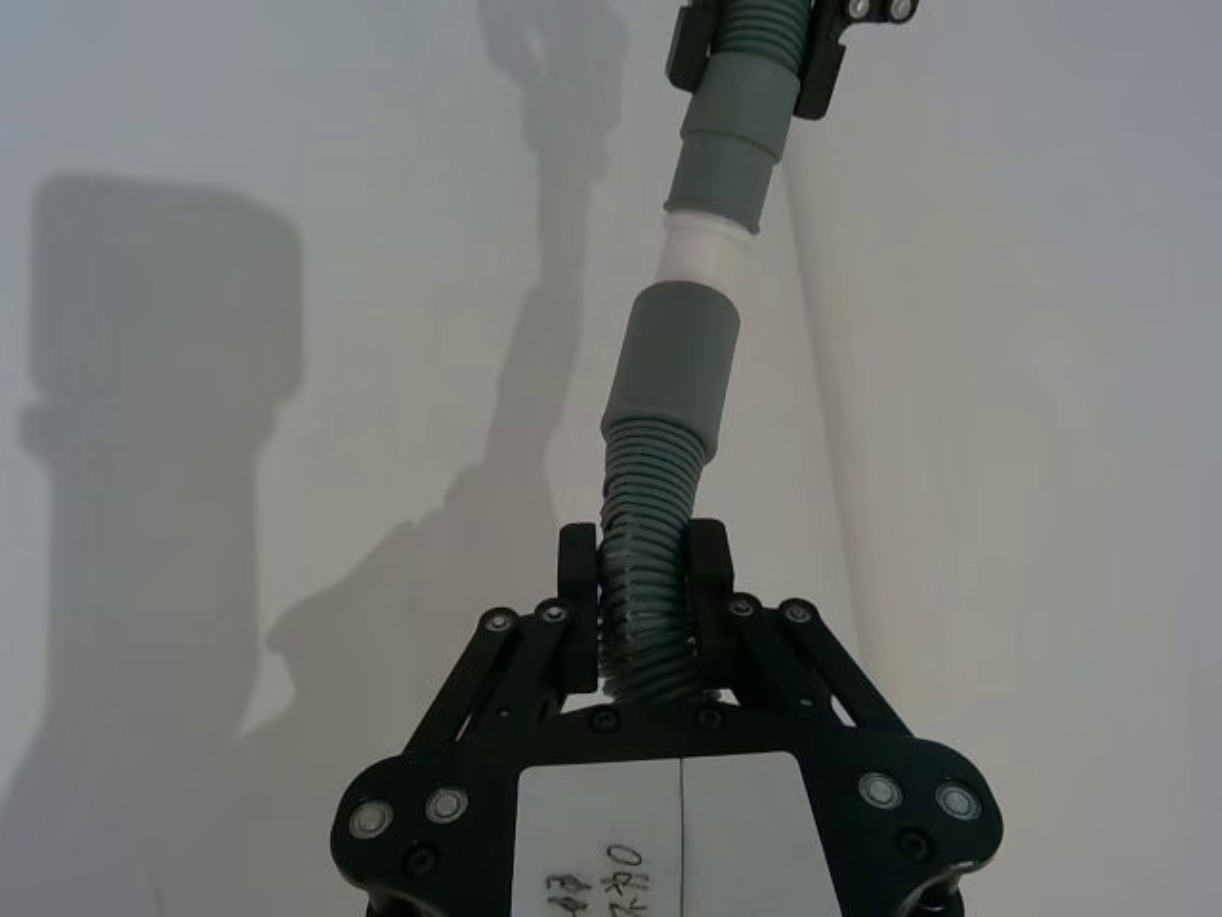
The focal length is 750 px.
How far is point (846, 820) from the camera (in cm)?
10.2
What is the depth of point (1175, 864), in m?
0.345
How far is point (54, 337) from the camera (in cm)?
15.1
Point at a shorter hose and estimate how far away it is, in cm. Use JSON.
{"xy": [655, 459], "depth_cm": 16.5}
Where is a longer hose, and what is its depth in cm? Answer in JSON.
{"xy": [669, 392], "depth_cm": 16.7}
